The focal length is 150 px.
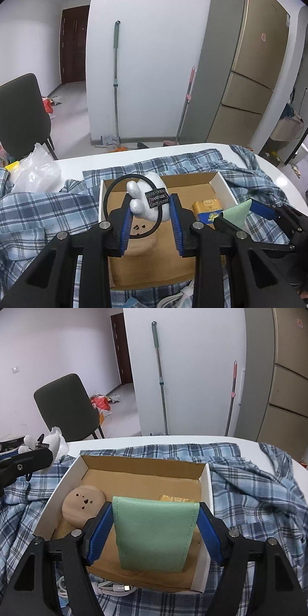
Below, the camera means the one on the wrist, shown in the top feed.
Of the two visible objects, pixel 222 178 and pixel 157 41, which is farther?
pixel 157 41

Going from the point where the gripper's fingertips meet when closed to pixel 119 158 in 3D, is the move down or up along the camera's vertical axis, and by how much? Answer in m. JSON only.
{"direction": "up", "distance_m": 0.030}

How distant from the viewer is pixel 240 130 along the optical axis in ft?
3.480

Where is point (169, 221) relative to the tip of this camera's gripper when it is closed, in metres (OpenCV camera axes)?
(0.030, 0.080, 0.110)

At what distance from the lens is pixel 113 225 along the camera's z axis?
0.077 meters

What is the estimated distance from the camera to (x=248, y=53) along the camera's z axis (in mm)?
600

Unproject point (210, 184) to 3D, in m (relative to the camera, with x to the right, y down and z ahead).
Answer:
(0.130, 0.069, 0.310)

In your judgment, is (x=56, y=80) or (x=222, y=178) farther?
(x=56, y=80)

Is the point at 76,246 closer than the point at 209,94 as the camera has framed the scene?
Yes

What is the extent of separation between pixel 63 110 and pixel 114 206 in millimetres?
2366

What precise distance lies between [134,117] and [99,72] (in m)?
0.537

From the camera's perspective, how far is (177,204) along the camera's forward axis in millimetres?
102

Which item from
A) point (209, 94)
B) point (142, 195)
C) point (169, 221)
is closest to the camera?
point (142, 195)

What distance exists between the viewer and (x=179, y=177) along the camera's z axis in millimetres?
280

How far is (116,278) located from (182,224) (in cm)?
17.3

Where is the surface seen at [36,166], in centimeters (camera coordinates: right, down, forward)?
(-24.1, 2.2, 22.6)

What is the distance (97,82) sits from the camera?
1.027 meters

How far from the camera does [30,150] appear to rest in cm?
71.1

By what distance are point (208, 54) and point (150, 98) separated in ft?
2.127

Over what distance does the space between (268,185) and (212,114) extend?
82.1 cm

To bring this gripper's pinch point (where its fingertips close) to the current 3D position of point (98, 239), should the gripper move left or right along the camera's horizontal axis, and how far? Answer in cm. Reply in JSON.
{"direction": "left", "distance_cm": 2.7}

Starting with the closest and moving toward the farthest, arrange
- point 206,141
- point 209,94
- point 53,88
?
point 209,94 < point 206,141 < point 53,88

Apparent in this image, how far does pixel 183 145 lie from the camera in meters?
0.424

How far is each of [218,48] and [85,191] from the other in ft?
3.792

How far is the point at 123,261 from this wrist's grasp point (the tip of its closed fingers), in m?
0.140

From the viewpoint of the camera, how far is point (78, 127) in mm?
1660

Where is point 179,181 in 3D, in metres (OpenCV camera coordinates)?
(0.051, 0.055, 0.288)
